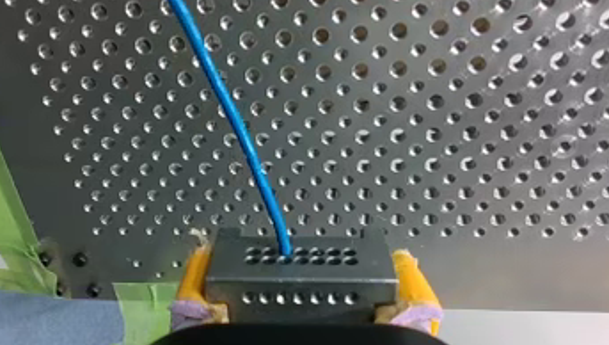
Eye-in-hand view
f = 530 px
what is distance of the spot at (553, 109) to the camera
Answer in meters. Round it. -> The depth is 0.29 meters.
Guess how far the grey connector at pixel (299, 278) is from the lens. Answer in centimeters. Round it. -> 11 centimeters, roughly.
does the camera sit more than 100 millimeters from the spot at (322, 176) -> yes
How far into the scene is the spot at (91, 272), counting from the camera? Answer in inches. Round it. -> Depth: 16 inches.
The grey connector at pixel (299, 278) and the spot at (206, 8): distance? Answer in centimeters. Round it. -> It's about 21 centimeters.
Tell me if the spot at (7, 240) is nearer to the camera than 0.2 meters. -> no
